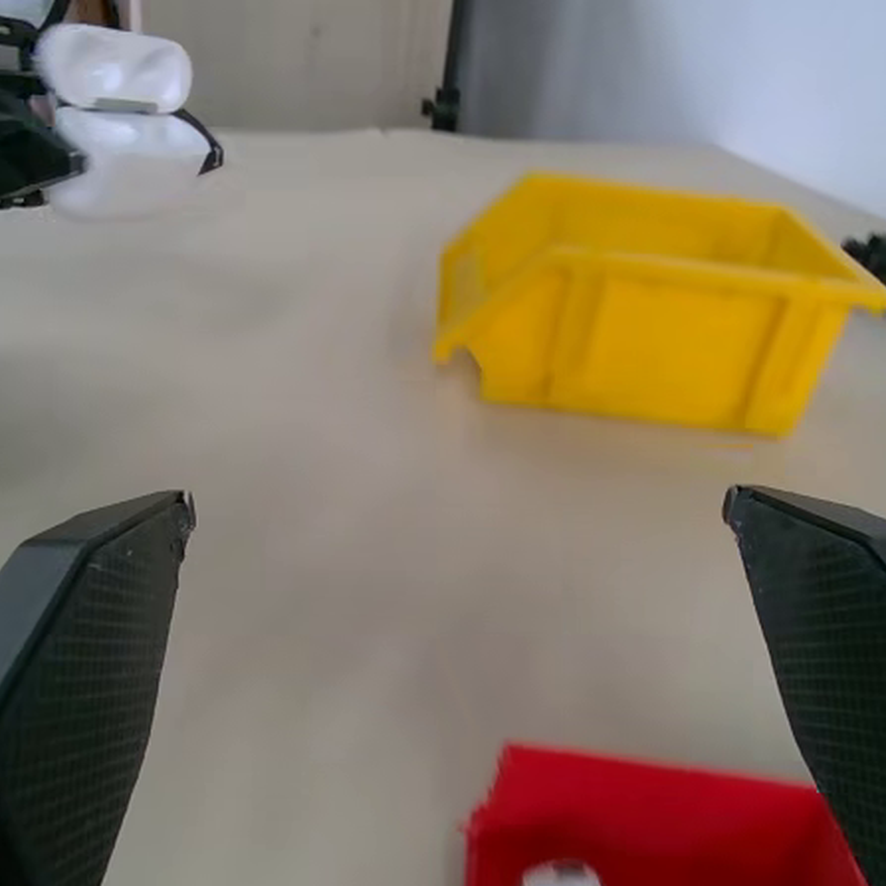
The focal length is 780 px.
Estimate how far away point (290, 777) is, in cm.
19.4
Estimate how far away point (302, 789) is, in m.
0.192
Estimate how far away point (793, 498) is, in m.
0.094
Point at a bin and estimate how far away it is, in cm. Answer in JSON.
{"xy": [659, 330], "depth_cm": 32.8}
